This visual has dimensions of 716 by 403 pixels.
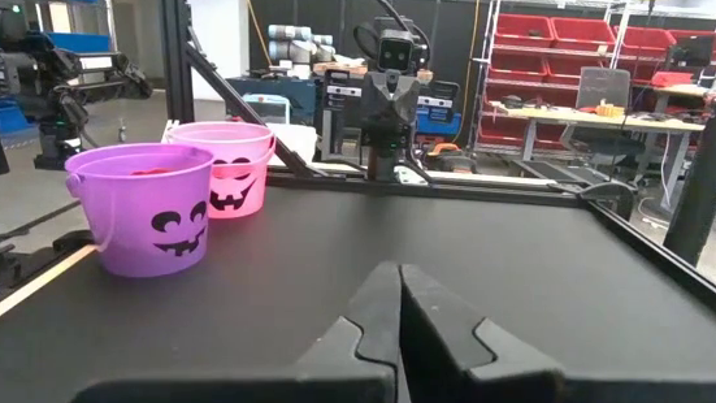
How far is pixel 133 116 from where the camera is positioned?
14.131 ft

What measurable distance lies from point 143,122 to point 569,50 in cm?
408.8

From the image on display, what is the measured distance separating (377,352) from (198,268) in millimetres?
446

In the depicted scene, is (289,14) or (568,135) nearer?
(568,135)

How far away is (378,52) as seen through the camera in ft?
1.904

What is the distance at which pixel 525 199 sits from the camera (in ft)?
2.451

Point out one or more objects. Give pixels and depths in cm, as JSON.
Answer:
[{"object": "purple bucket", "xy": [155, 220], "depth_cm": 41.9}, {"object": "pink bucket", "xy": [241, 180], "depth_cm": 58.7}]

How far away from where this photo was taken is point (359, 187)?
75.4cm

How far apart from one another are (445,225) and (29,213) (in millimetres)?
3065

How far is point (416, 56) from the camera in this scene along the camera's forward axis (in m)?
0.587

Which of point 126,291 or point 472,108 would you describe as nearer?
point 126,291

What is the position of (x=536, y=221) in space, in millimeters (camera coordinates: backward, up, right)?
(-665, -32, 283)

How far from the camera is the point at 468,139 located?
150.23 inches

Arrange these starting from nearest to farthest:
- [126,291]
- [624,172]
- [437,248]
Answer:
1. [126,291]
2. [437,248]
3. [624,172]

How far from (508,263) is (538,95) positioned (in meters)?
3.730

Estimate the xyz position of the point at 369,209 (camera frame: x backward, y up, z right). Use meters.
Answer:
(-0.670, -0.014, 0.019)

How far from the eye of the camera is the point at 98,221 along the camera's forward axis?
1.370 ft

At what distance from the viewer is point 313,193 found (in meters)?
0.729
